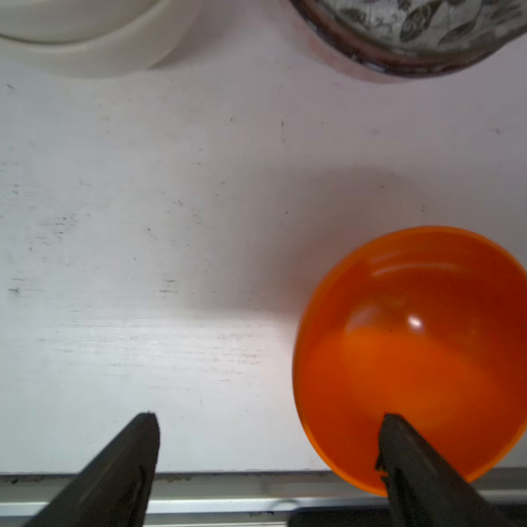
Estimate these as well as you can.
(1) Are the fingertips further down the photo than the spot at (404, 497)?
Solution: No.
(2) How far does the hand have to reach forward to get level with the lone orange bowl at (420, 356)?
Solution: 6.3 cm.
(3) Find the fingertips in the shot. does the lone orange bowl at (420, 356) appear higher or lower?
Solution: Higher.
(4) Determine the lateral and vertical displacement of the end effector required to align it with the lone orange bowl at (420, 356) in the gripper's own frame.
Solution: 8.6 cm to the right; 3.0 cm down.
